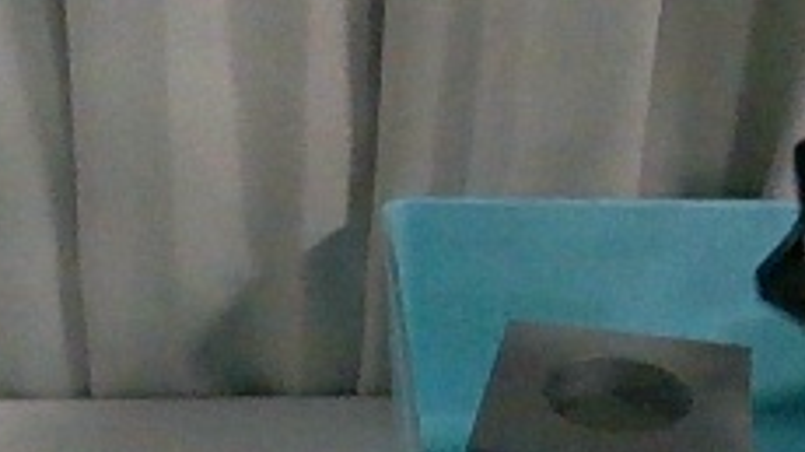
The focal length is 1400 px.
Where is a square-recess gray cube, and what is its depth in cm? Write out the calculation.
Pixel: (610, 432)
Edge pixels: (474, 430), (750, 430)
Span in pixels = 750 - 474 = 276 px
Real span ~ 8.7 cm
Distance = focal length * real span / span in pixels = 1400 * 8.7 / 276 = 44.1 cm
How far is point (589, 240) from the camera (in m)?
0.58
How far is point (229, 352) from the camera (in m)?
0.62
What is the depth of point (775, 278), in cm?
41.0
